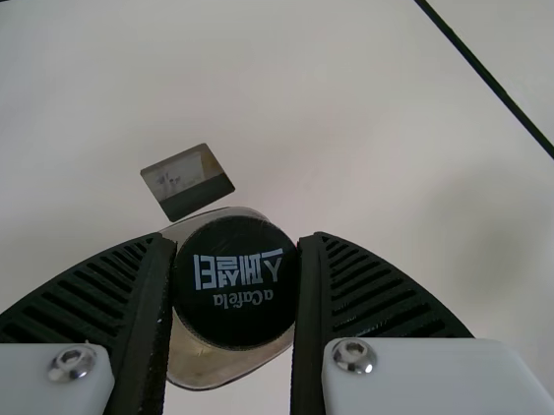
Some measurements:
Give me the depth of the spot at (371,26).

Around 17.9 in.

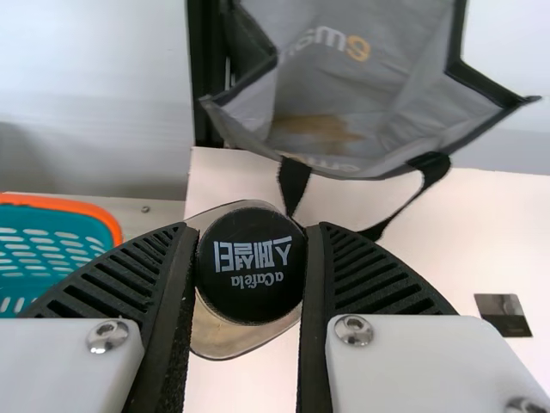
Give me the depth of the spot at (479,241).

Around 18.1 in.

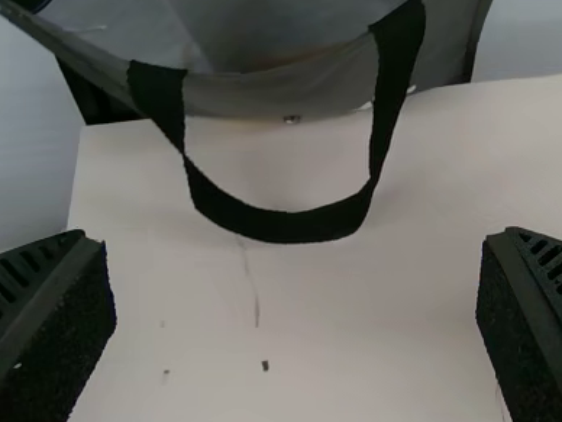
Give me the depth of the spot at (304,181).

Around 16.8 in.

